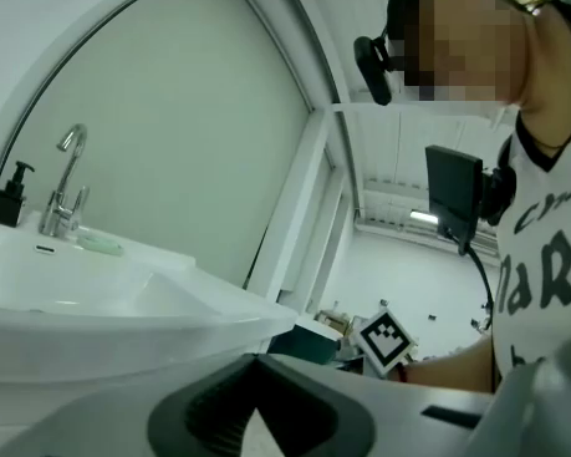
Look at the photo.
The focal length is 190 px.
pixel [363, 222] distance from lens	399 cm
closest to lens, pixel [182, 279] or pixel [258, 157]	pixel [182, 279]
shallower of pixel [366, 169] and pixel [394, 299]	pixel [366, 169]
